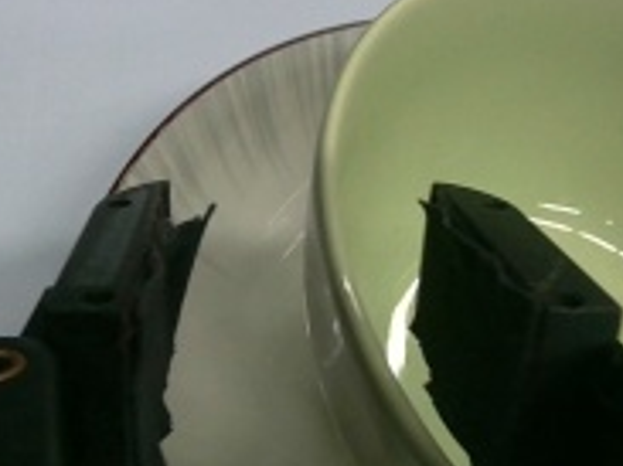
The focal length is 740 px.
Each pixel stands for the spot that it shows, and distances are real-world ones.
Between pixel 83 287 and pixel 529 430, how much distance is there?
0.162 ft

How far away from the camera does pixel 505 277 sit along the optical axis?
83 millimetres

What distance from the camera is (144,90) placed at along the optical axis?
0.632 feet

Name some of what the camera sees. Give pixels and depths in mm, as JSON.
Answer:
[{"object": "white saucer", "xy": [226, 171], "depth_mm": 163}]

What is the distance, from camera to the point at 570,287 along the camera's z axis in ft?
0.262

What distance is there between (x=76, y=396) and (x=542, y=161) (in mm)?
133

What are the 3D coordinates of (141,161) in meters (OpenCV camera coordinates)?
(-0.034, -0.014, 0.145)

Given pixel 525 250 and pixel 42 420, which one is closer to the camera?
pixel 42 420

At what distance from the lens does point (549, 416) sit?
8.0 cm

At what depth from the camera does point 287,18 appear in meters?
0.217

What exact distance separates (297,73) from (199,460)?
8.8cm

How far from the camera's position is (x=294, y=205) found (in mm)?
175

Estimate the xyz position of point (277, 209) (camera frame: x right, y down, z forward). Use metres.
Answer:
(-0.008, -0.006, 0.172)

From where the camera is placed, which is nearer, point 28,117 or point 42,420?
point 42,420

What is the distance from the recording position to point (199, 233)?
0.515 ft

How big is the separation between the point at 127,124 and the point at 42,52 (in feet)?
0.107

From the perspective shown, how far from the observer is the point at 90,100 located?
187 mm
